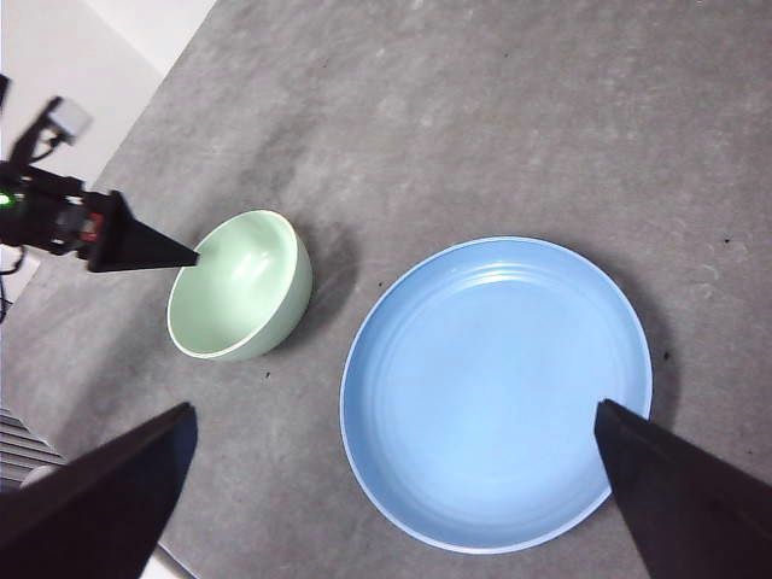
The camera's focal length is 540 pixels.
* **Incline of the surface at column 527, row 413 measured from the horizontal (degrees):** 8°
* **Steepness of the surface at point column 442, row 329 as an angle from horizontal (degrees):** 27°
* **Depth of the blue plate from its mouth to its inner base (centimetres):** 2.5 cm
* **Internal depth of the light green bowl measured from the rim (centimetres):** 5.3 cm
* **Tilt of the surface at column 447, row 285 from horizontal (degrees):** 41°
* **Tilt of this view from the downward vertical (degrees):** 41°
